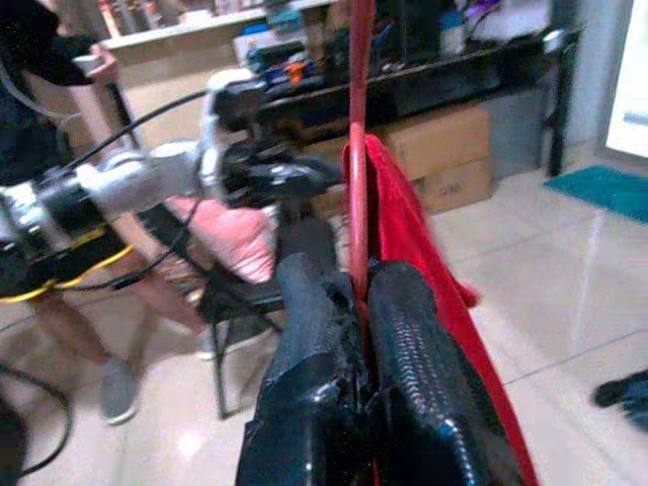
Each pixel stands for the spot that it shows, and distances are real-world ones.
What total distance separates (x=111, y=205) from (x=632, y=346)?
128.9 centimetres

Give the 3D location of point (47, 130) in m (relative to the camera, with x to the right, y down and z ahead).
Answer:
(-0.676, -0.261, 1.022)

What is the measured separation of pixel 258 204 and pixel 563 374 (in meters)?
1.033

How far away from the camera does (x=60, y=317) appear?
1241 millimetres

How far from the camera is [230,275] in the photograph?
1062 millimetres

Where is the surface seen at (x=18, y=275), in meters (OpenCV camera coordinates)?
(-0.264, 0.036, 0.361)

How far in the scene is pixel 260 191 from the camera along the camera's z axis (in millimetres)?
380

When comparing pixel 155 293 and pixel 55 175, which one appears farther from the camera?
pixel 155 293

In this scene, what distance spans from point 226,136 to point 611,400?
108.7cm

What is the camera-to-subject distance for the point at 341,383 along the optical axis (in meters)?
0.063

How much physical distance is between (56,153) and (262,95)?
918 millimetres

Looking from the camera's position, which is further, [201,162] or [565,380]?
[565,380]

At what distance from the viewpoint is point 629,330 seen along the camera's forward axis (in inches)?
44.33

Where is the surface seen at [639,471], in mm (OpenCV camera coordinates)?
(672, 495, 854)

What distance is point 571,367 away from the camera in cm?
106.5

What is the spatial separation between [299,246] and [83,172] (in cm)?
81.6

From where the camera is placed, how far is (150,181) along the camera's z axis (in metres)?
0.395

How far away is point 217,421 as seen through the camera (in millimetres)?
1215

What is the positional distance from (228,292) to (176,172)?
24.45 inches

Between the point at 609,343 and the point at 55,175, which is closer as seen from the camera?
the point at 55,175

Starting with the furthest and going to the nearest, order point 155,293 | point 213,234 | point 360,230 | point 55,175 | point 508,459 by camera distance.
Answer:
1. point 155,293
2. point 213,234
3. point 55,175
4. point 360,230
5. point 508,459

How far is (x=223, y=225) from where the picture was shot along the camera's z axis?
95.4cm

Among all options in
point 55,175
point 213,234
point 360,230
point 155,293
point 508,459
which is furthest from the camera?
point 155,293
